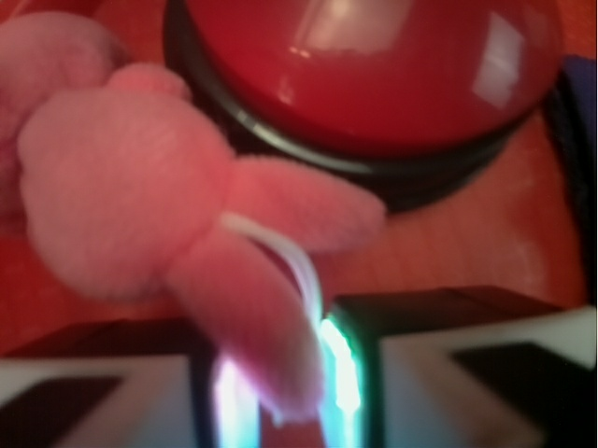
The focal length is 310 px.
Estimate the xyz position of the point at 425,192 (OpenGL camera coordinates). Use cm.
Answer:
(3.0, 0.7, -6.4)

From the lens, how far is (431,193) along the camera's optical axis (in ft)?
0.211

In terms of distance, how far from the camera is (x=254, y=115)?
0.172 ft

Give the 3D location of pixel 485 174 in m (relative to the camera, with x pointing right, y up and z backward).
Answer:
(0.054, 0.015, -0.080)

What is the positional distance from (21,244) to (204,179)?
62 millimetres

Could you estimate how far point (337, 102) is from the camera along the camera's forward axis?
0.151 ft

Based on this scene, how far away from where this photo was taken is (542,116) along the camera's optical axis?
0.265ft

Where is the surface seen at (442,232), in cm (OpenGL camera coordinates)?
(4.1, -0.1, -7.9)

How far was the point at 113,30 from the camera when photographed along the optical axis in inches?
2.95

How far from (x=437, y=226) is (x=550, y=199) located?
0.116ft

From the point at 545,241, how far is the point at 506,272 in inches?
0.58

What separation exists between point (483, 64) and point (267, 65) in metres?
0.034

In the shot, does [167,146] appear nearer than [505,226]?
Yes

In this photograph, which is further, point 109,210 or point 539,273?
point 539,273

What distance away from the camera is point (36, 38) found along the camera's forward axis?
43mm

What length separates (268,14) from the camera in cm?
4.5

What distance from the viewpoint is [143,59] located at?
7.5cm

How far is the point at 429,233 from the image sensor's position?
7.9 centimetres

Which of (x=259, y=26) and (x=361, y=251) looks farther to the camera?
(x=361, y=251)

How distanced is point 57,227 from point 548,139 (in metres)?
0.116
